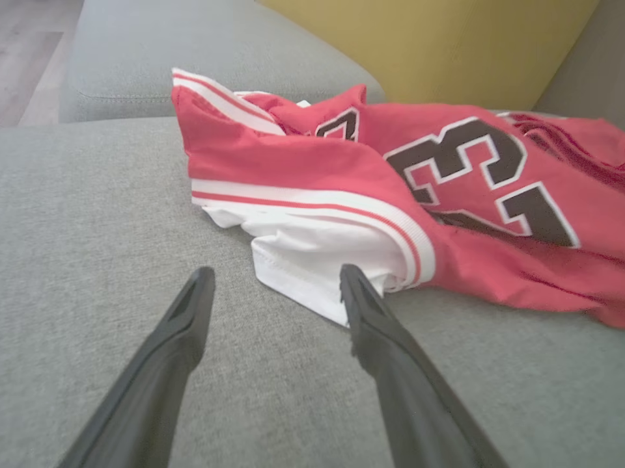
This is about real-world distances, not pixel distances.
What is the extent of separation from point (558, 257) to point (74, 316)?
0.902 ft

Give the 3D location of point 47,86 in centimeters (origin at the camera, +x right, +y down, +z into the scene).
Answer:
(-100.4, -56.3, 105.1)

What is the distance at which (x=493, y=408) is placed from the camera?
161mm

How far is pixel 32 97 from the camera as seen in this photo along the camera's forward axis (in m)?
0.977

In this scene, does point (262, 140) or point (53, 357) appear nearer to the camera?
point (53, 357)

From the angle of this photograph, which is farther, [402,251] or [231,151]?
[231,151]

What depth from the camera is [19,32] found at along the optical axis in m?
1.438

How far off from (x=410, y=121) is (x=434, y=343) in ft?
0.422

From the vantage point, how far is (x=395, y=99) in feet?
2.019

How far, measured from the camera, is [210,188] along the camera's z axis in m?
0.188

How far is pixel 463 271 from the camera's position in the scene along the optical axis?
0.183 meters

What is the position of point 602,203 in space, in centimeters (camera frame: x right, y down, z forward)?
(15.9, -1.7, 18.8)

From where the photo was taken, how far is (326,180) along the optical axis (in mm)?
179

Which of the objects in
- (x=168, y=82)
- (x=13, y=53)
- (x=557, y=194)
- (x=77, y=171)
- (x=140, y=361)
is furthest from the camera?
(x=13, y=53)

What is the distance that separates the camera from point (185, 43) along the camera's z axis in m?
0.542

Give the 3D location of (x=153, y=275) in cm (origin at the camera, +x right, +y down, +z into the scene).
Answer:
(-8.9, 2.3, 17.0)

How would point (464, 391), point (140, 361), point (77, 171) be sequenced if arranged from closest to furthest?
1. point (140, 361)
2. point (464, 391)
3. point (77, 171)

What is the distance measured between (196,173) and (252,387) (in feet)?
0.400

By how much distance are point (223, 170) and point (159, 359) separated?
13.3 centimetres

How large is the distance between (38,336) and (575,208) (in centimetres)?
28.4

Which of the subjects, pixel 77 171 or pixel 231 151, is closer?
pixel 231 151

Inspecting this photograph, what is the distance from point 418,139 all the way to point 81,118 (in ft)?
1.418

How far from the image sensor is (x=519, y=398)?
16.7 cm
